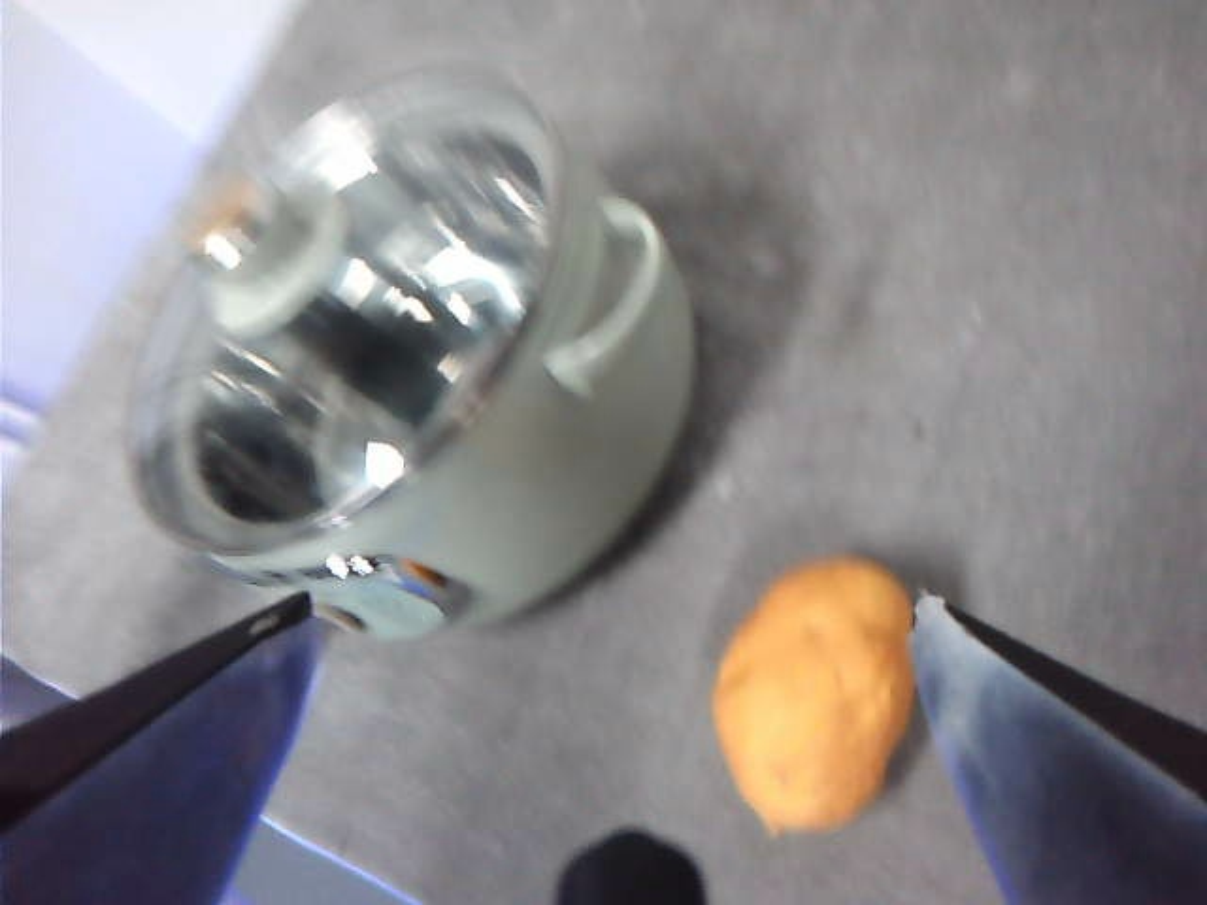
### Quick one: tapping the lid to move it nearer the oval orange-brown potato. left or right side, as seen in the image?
Left.

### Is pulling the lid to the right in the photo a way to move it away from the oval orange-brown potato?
No.

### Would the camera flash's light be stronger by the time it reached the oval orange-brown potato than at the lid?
Yes.

